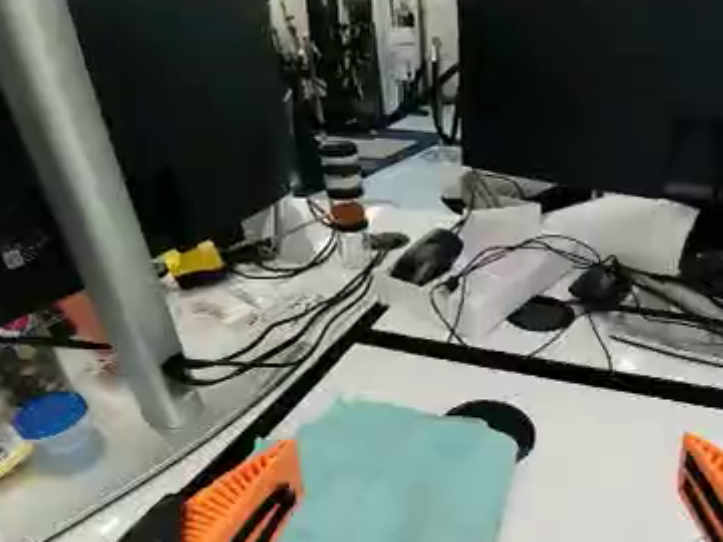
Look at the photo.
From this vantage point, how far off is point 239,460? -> 19.4 in
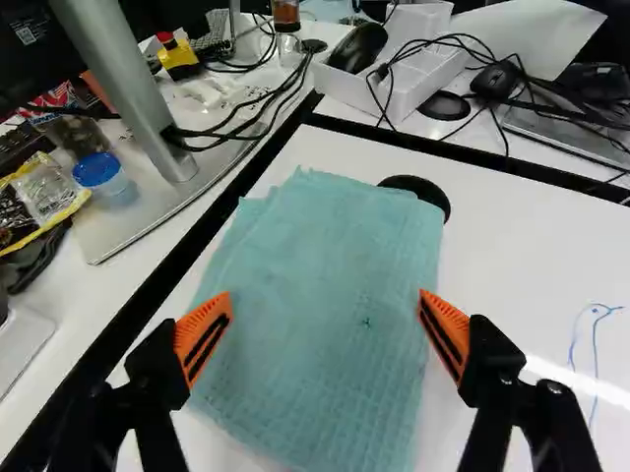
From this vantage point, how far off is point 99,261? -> 11.2 in
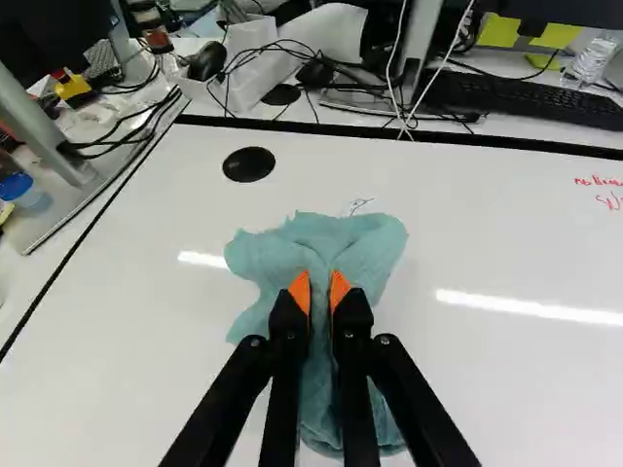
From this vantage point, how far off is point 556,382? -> 8.8 in
